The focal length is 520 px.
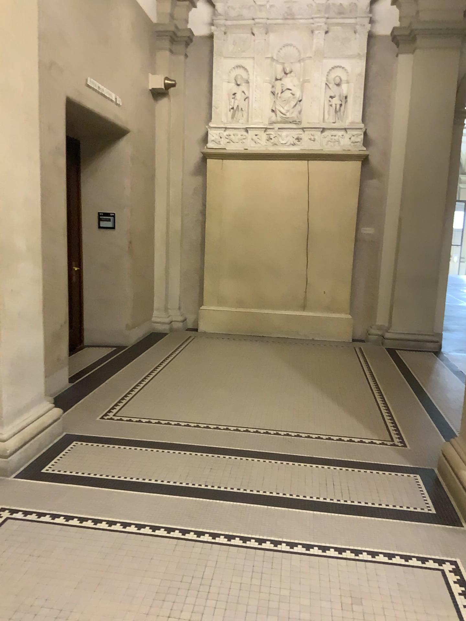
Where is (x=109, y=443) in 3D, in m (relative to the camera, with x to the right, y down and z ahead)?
(-0.88, 1.01, 3.73)

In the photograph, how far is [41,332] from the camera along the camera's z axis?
3.94 metres

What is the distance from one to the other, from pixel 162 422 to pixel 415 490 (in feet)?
6.46

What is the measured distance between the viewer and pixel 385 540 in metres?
2.65

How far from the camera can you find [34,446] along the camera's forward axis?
138 inches

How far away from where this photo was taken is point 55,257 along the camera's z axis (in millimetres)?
4551

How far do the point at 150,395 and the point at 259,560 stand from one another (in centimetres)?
253

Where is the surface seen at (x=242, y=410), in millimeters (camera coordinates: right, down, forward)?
(94, 933, 4539)

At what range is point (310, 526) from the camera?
2.77 metres

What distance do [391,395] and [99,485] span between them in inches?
117

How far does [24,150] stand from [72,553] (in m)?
2.34

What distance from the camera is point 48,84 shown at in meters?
3.83

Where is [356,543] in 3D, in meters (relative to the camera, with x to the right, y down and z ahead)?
(0.63, 1.21, 2.62)

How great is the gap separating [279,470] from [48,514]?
1.44m

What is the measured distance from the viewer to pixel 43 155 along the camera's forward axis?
4215mm

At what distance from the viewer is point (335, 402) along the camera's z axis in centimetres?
476

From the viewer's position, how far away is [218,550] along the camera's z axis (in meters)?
2.53

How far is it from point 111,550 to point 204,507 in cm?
60
